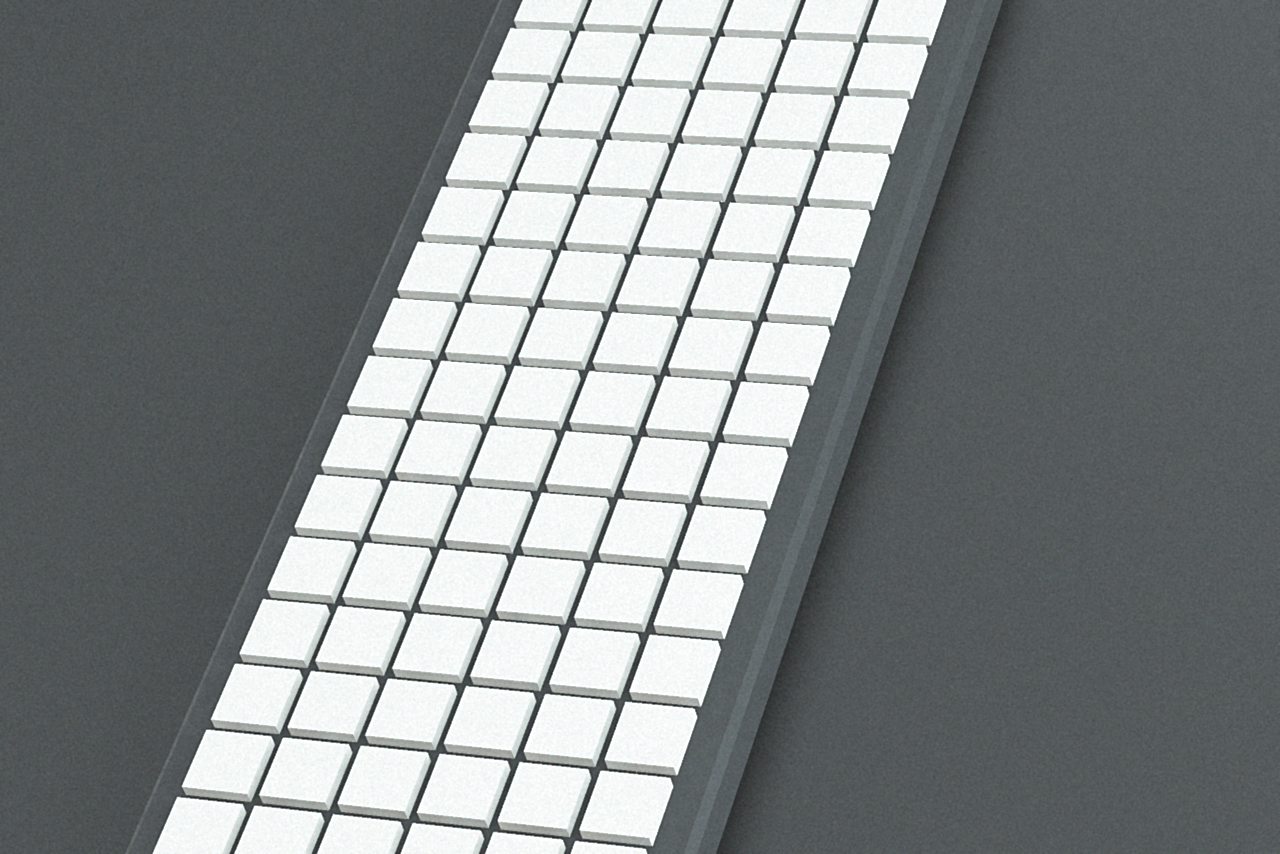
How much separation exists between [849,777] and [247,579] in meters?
0.155

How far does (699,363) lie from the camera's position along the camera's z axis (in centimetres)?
101.4

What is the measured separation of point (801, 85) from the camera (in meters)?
1.071

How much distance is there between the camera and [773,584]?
3.174ft

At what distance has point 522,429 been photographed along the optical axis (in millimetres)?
1013

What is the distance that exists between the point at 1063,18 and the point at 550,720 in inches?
9.93

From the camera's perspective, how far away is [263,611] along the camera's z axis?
992mm

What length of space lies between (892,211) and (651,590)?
12.6 centimetres

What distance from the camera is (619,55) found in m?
1.093

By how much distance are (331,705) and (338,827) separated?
35 mm

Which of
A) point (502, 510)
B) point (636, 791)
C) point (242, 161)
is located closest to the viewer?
point (636, 791)

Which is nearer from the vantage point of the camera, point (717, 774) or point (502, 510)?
point (717, 774)

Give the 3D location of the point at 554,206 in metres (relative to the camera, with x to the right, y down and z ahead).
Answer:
(-0.021, -0.054, 1.061)

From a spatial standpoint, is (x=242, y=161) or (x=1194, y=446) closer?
(x=1194, y=446)

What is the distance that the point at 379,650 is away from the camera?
3.202 ft

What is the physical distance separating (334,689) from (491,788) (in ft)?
0.166

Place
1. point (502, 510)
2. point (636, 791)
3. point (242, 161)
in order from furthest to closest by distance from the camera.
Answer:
point (242, 161)
point (502, 510)
point (636, 791)

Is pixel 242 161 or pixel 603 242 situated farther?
pixel 242 161

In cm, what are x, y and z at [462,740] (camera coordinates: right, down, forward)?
(-3.9, 6.9, 95.3)

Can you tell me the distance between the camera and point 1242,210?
1.032 m

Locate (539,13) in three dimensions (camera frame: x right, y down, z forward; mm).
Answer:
(-26, -106, 1111)

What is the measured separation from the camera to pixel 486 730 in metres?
0.953

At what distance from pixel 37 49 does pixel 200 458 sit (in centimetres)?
17.1
